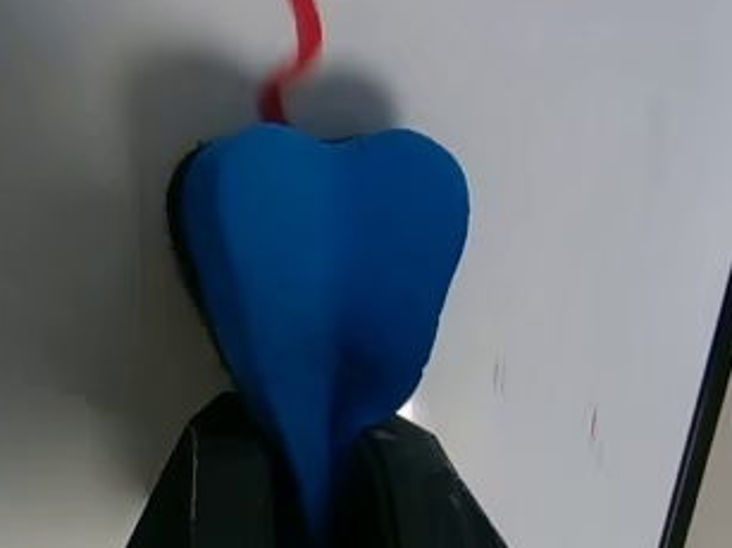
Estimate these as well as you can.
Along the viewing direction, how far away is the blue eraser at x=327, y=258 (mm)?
About 112 millimeters from the camera.
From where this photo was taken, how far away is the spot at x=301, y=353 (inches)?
Close to 4.3 inches.
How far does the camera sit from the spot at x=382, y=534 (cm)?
9.2 centimeters, roughly.
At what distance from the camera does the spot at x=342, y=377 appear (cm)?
That's 11.2 centimeters.
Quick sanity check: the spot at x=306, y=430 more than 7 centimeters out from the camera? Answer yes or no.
yes
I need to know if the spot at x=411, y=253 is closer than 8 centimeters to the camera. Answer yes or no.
no
